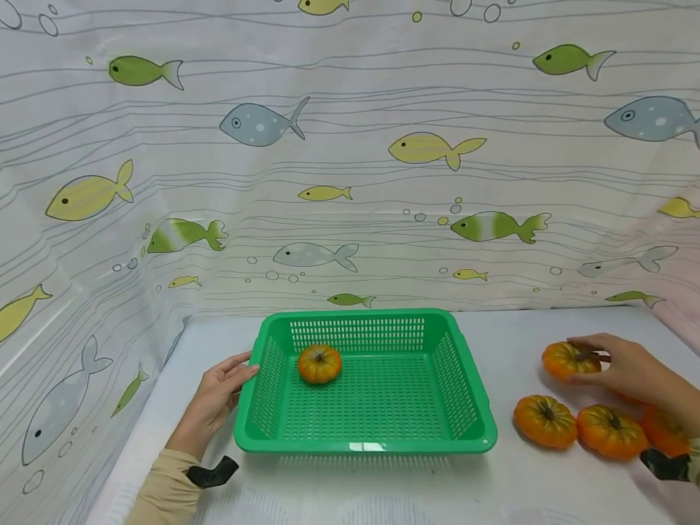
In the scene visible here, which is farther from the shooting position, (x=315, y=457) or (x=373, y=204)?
(x=373, y=204)

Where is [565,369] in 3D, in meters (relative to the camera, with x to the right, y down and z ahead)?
(0.340, 0.188, 0.569)

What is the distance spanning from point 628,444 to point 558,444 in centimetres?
8.4

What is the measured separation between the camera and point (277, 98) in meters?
0.47

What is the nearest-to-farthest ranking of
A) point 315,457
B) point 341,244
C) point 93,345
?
point 93,345
point 315,457
point 341,244

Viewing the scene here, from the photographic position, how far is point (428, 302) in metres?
0.76

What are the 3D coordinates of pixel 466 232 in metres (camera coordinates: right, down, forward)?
(0.214, -0.061, 0.652)

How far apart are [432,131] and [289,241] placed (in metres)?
0.32

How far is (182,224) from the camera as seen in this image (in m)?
0.59

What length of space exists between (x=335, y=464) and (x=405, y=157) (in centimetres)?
53.4

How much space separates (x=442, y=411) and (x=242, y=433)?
317mm

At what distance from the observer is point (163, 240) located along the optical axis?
570 millimetres

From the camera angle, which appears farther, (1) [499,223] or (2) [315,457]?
(1) [499,223]

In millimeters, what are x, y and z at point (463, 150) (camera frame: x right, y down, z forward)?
(178, -197, 556)

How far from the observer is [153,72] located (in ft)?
1.43

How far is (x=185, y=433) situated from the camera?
45.0 centimetres

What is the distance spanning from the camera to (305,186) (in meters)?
0.57

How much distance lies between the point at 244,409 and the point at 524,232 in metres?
0.59

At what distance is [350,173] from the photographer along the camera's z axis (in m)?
0.57

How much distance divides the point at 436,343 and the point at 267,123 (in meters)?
0.51

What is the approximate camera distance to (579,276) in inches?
27.73

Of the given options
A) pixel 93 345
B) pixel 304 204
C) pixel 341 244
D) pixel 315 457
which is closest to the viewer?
pixel 93 345

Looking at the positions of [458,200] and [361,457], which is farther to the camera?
[458,200]
